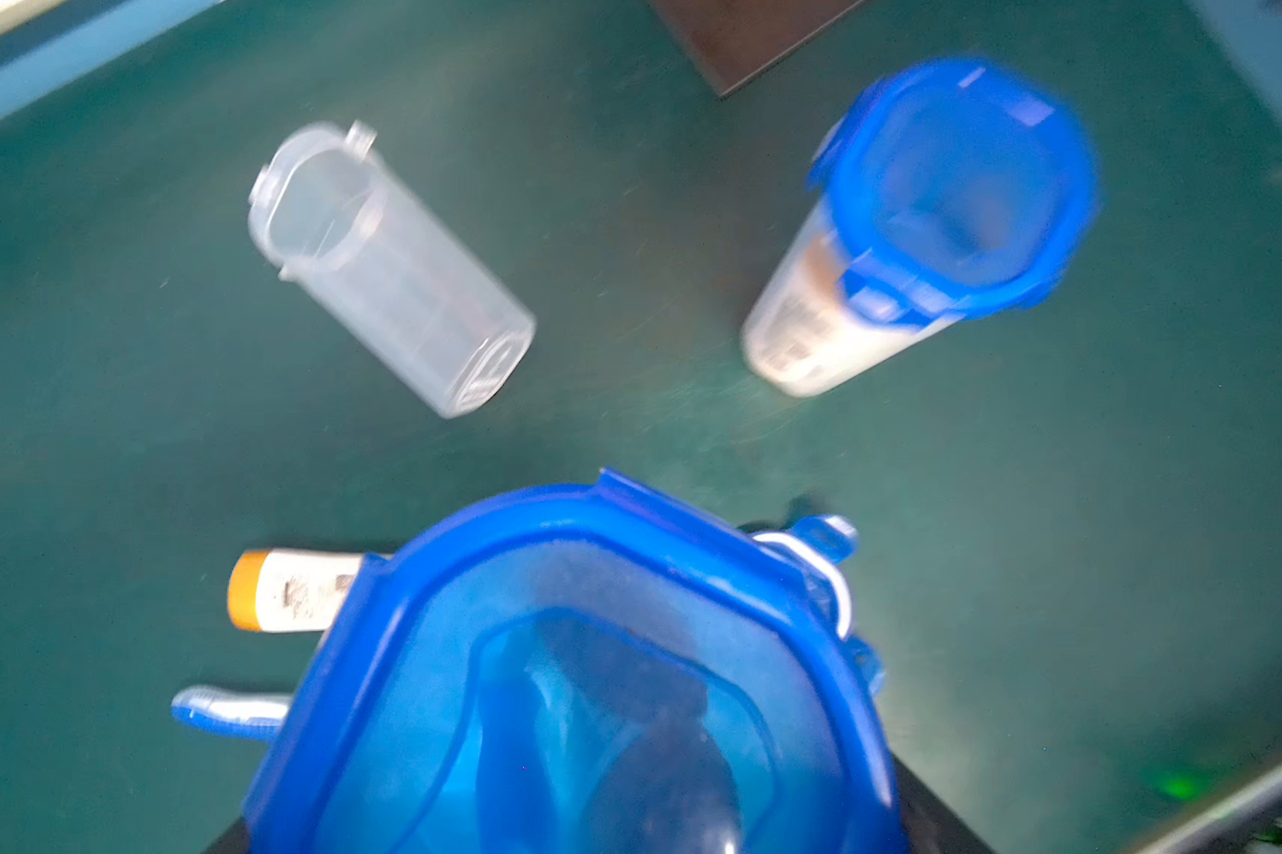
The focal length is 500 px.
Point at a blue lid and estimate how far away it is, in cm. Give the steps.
Position in the image: (953, 171)
Edges: (920, 64), (995, 311)
Span in pixels = sqrt((995 - 920)^2 + (311 - 64)^2) = 258 px
Physical span ≈ 8.2 cm
Distance from the camera = focal length * physical span / span in pixels = 500 * 8.2 / 258 = 15.9 cm
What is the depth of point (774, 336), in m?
0.262
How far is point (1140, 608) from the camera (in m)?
0.286
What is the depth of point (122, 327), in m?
0.325
